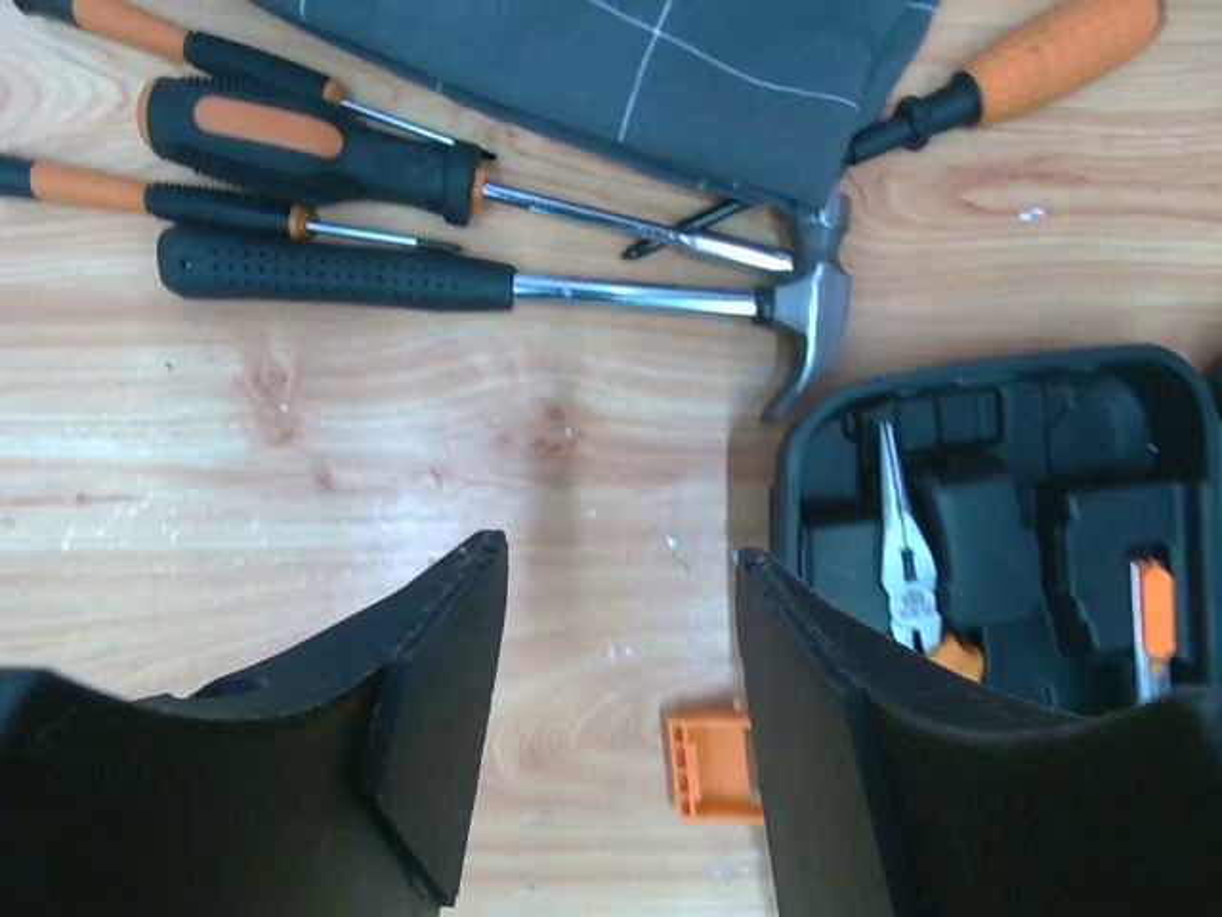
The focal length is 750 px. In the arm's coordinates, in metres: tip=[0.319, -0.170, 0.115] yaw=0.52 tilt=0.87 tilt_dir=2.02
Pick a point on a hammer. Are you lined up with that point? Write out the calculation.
Hammer: pixel (573, 293)
Where the gripper would land if lowered straight down: (598, 519)
Offset right in the image ≈ -0.010 m
Offset up in the image ≈ 0.073 m
Image right, in the arm's axes = (cos(yaw), sin(yaw)) = (cos(0.52), sin(0.52)) = (0.868, 0.497)
Image up, in the arm's axes = (-sin(yaw), cos(yaw)) = (-0.497, 0.868)
Move = offset right × image right + offset up × image up = -0.010 × (0.868, 0.497) + 0.073 × (-0.497, 0.868) = (-0.045, 0.058) m
Target = tip + move = (0.319, -0.170) + (-0.045, 0.058) = (0.274, -0.112) m
Length of the move = √((-0.045)² + 0.058²) = 0.073 m
Lined up (within 0.02 m)? 0.073 ≥ 0.02, so no
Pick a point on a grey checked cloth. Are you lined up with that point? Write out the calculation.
Grey checked cloth: pixel (632, 69)
Where the gripper would land if lowered straight down: (598, 519)
Offset right in the image ≈ 0.005 m
Offset up in the image ≈ 0.134 m
Image right, in the arm's axes = (cos(yaw), sin(yaw)) = (cos(0.52), sin(0.52)) = (0.868, 0.497)
Image up, in the arm's axes = (-sin(yaw), cos(yaw)) = (-0.497, 0.868)
Move = offset right × image right + offset up × image up = 0.005 × (0.868, 0.497) + 0.134 × (-0.497, 0.868) = (-0.062, 0.119) m
Target = tip + move = (0.319, -0.170) + (-0.062, 0.119) = (0.257, -0.051) m
Length of the move = √((-0.062)² + 0.119²) = 0.134 m
Lined up (within 0.02 m)? 0.134 ≥ 0.02, so no
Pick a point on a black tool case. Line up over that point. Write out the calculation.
Black tool case: pixel (993, 363)
Where the gripper would land if lowered straight down: (598, 519)
Offset right in the image ≈ 0.117 m
Offset up in the image ≈ 0.052 m
Image right, in the arm's axes = (cos(yaw), sin(yaw)) = (cos(0.52), sin(0.52)) = (0.868, 0.497)
Image up, in the arm's axes = (-sin(yaw), cos(yaw)) = (-0.497, 0.868)
Move = offset right × image right + offset up × image up = 0.117 × (0.868, 0.497) + 0.052 × (-0.497, 0.868) = (0.076, 0.103) m
Target = tip + move = (0.319, -0.170) + (0.076, 0.103) = (0.395, -0.067) m
Length of the move = √(0.076² + 0.103²) = 0.128 m
Lined up before the move (within 0.02 m)? 0.128 ≥ 0.02, so no
